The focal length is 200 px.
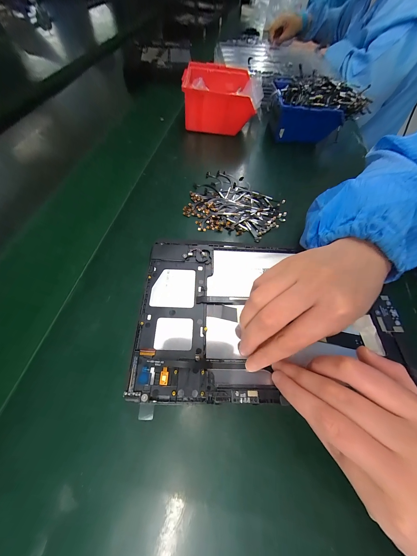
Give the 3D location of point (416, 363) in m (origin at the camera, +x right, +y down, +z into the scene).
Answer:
(0.209, 0.086, 0.200)

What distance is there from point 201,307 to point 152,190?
0.22 meters

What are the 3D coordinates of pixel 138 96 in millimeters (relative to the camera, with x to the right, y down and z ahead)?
(-184, -475, 515)

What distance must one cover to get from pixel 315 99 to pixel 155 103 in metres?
0.40

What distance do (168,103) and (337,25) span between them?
0.52m

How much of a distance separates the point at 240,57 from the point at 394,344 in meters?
0.65

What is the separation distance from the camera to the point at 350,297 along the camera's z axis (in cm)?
12.7

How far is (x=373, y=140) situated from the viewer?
608mm

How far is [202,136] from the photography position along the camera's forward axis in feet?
1.24

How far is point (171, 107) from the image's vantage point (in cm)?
50.7

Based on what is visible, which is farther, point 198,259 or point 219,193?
point 219,193

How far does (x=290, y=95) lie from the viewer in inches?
13.55

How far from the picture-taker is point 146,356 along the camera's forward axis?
161 millimetres

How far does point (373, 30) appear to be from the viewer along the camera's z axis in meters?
0.40

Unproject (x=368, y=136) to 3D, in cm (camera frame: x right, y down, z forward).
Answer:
(47.2, -41.7, 58.5)

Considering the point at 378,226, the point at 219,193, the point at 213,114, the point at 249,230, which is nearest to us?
the point at 378,226

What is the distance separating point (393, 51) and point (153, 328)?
66.2 centimetres

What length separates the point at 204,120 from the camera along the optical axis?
0.35 metres

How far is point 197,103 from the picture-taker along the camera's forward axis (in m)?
0.33

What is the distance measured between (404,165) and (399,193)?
0.220 feet

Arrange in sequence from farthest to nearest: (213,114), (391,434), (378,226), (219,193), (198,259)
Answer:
(213,114) → (219,193) → (198,259) → (378,226) → (391,434)

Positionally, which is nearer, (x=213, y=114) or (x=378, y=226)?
(x=378, y=226)

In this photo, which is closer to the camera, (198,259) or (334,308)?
(334,308)
